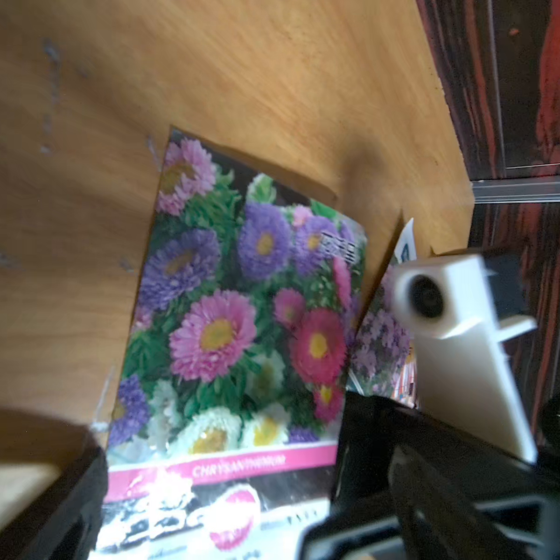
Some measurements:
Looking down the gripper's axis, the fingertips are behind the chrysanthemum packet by 4.9cm.
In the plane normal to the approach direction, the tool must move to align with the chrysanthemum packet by 0.2cm left and 1.7cm up.
